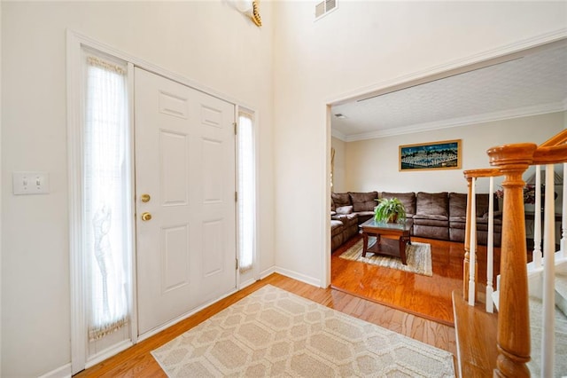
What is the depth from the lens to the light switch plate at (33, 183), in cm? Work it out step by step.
Edge pixels: (12, 183), (48, 182)
Real span across the line of sight ≈ 19.9 cm
Span in the image = √((48 - 12)² + (183 - 182)²) = 36 px
Focal length ≈ 210 px
Depth = focal length × real span / span in the image = 210 × 19.9 / 36 = 116.1 cm
